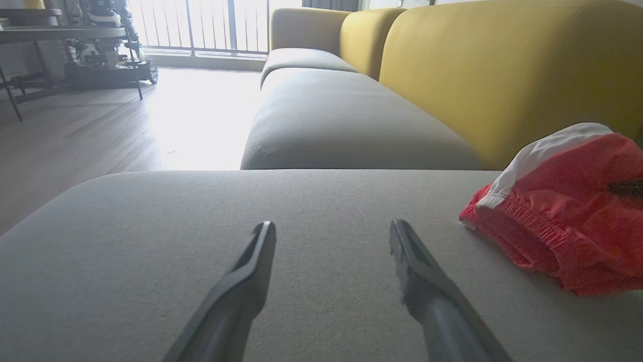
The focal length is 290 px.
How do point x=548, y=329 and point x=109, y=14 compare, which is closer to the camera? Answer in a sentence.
That would be point x=548, y=329.
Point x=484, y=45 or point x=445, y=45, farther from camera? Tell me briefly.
Point x=445, y=45, by depth.
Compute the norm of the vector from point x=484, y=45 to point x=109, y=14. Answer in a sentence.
The distance is about 2366 mm.
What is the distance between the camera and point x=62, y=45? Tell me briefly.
2078 mm, roughly.
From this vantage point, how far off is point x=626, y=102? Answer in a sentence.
That's 539 mm.
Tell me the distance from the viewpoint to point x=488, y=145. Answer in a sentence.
It's about 681 mm away.
